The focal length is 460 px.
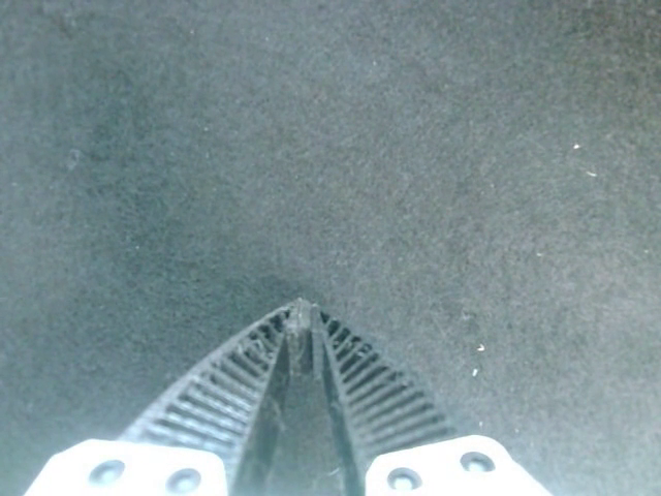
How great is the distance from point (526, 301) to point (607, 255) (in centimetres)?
3.0

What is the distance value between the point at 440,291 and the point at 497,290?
0.060 ft

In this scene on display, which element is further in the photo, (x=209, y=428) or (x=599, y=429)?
(x=599, y=429)

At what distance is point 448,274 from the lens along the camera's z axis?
0.153m

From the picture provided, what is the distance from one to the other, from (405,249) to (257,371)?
7.0 centimetres

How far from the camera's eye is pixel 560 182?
0.153 m

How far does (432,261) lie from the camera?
0.153 m

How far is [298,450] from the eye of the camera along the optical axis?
146 millimetres

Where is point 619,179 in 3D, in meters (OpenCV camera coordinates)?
(0.089, -0.022, 0.153)

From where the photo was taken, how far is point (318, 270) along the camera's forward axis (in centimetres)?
15.5

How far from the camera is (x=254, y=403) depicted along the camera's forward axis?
9.3cm

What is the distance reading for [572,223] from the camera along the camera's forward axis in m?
0.152

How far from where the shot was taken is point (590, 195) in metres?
0.153

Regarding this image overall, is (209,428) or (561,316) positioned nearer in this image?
(209,428)

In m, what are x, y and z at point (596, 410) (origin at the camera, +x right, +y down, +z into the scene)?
(0.080, 0.052, 0.150)

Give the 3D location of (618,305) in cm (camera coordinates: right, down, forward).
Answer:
(8.7, 1.8, 15.0)

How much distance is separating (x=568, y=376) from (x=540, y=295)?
0.089ft

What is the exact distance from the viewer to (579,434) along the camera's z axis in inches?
5.87
